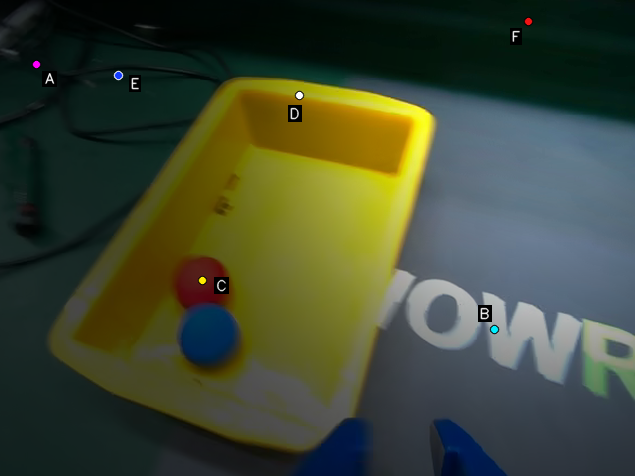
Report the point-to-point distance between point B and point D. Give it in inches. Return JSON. {"estimate_in": 7.7}
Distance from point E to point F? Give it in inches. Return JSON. {"estimate_in": 15.8}
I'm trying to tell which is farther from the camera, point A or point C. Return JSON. {"estimate": "point A"}
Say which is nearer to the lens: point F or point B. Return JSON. {"estimate": "point B"}
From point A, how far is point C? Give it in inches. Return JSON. {"estimate_in": 13.3}
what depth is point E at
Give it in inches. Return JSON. {"estimate_in": 14.5}
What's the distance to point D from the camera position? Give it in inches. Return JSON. {"estimate_in": 10.0}
